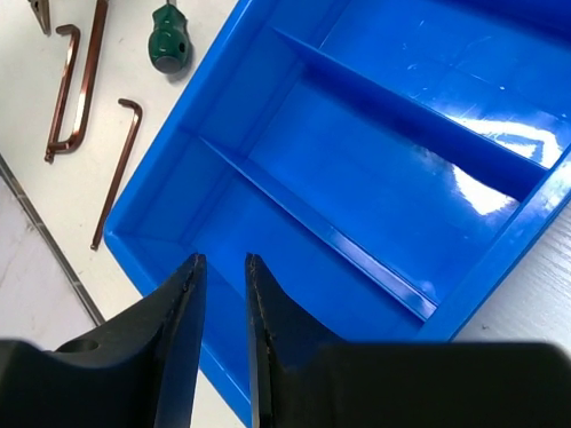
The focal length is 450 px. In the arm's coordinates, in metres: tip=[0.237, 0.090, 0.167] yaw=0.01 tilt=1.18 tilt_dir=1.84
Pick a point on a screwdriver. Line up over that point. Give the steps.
Screwdriver: pixel (168, 47)
Going straight down, the gripper lands at: (366, 289)
Gap right in the image ≈ -0.148 m
Gap up in the image ≈ 0.202 m
Image right, in the arm's axes = (cos(yaw), sin(yaw)) = (cos(0.01), sin(0.01)) = (1.000, 0.010)
Image up, in the arm's axes = (-sin(yaw), cos(yaw)) = (-0.010, 1.000)
Move = gap right × image right + gap up × image up = -0.148 × (1.000, 0.010) + 0.202 × (-0.010, 1.000) = (-0.150, 0.201) m
Target = tip + move = (0.237, 0.090) + (-0.150, 0.201) = (0.087, 0.291) m
Length of the move = √((-0.150)² + 0.201²) = 0.251 m
Lined up already (within 0.02 m)? 0.251 ≥ 0.02, so no
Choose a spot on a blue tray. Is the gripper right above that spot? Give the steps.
Blue tray: pixel (433, 174)
Going straight down, the gripper lands at: (366, 289)
Gap right in the image ≈ 0.045 m
Gap up in the image ≈ 0.066 m
Image right, in the arm's axes = (cos(yaw), sin(yaw)) = (cos(0.01), sin(0.01)) = (1.000, 0.010)
Image up, in the arm's axes = (-sin(yaw), cos(yaw)) = (-0.010, 1.000)
Move = gap right × image right + gap up × image up = 0.045 × (1.000, 0.010) + 0.066 × (-0.010, 1.000) = (0.044, 0.066) m
Target = tip + move = (0.237, 0.090) + (0.044, 0.066) = (0.281, 0.156) m
Length of the move = √(0.044² + 0.066²) = 0.079 m
Lined up (within 0.02 m)? 0.079 ≥ 0.02, so no
